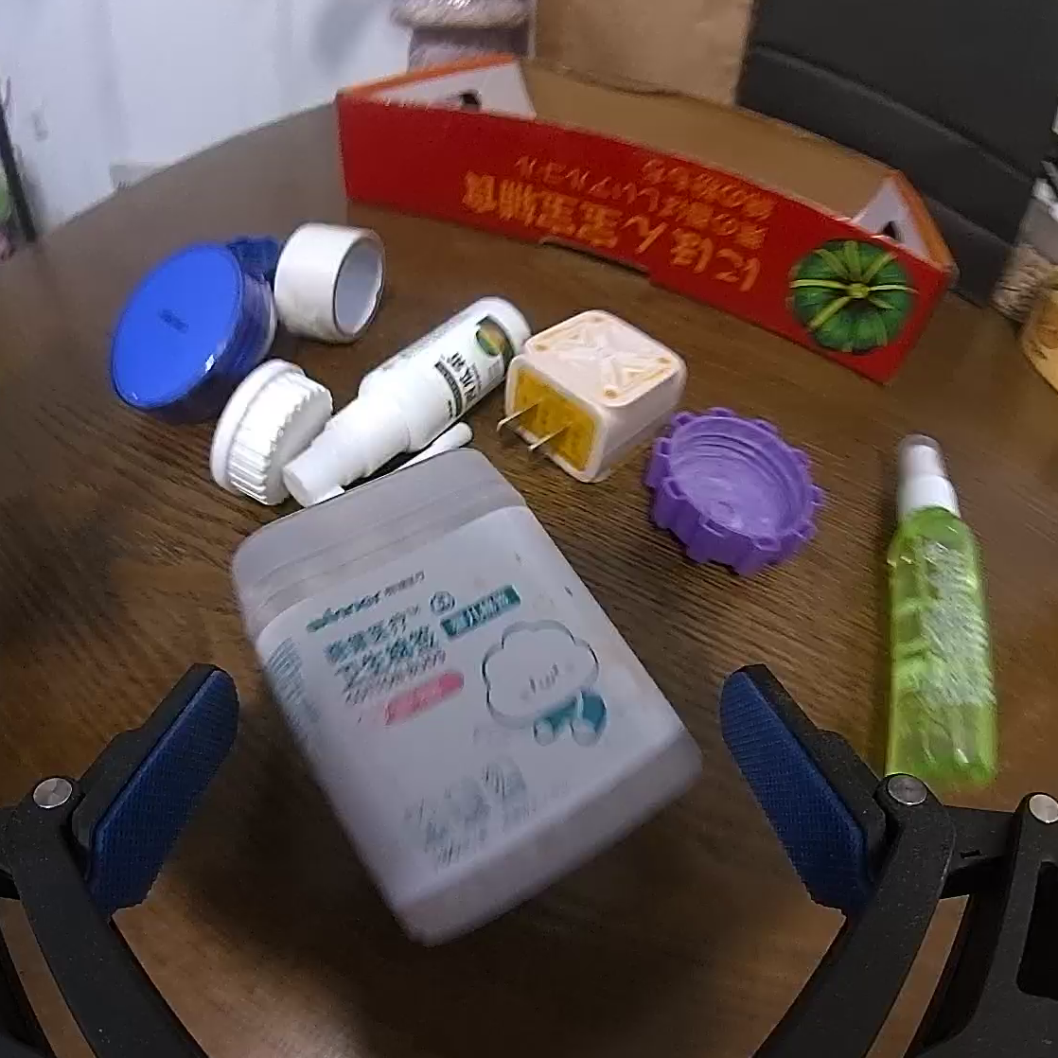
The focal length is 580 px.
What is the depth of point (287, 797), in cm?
11.5
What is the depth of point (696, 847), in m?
0.110
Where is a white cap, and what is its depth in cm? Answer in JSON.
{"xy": [268, 442], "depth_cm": 14.2}
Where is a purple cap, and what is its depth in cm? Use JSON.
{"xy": [736, 489], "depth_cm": 15.6}
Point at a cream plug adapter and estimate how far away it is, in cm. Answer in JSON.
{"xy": [599, 395], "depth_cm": 15.7}
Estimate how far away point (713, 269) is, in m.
0.238
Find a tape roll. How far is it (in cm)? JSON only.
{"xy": [334, 281], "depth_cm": 18.8}
